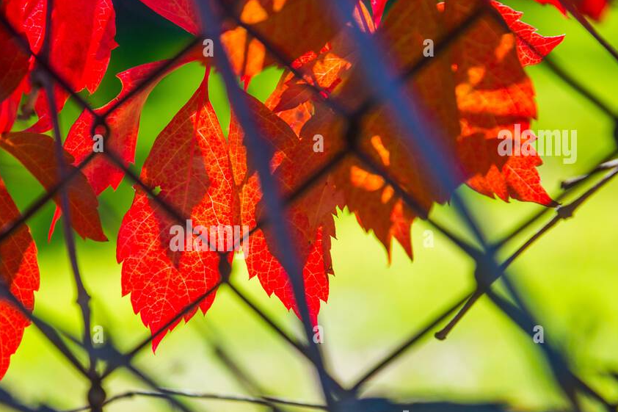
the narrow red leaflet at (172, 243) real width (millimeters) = 29
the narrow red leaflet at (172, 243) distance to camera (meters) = 0.345
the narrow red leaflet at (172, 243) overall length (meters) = 0.076
